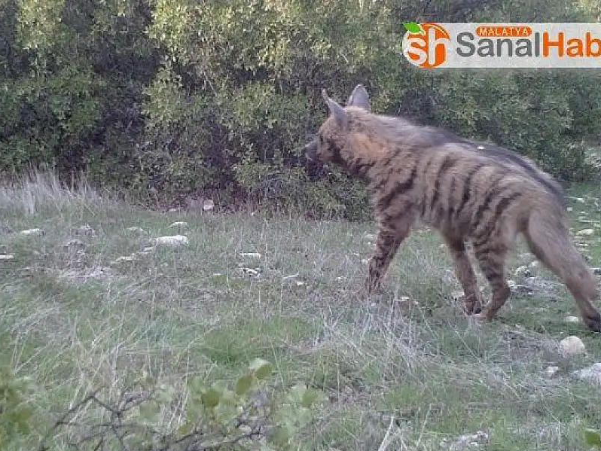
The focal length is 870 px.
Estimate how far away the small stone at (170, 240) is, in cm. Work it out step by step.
Edges: (152, 242), (188, 239)
Physical size ≈ 29.4 cm
Size in pixels = √((188 − 152)² + (242 − 239)²) = 36 px
Distance = focal length × physical size / size in pixels = 870 × 29.4 / 36 = 710.5 cm
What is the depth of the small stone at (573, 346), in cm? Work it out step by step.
Edges: (558, 346), (585, 346)
Physical size ≈ 15.3 cm
Size in pixels = 585 − 558 = 27 px
Distance = focal length × physical size / size in pixels = 870 × 15.3 / 27 = 493.0 cm
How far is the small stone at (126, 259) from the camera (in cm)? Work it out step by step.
Edges: (111, 262), (138, 257)
Physical size ≈ 20.2 cm
Size in pixels = √((138 − 111)² + (262 − 257)²) = 27 px
Distance = focal length × physical size / size in pixels = 870 × 20.2 / 27 = 650.9 cm
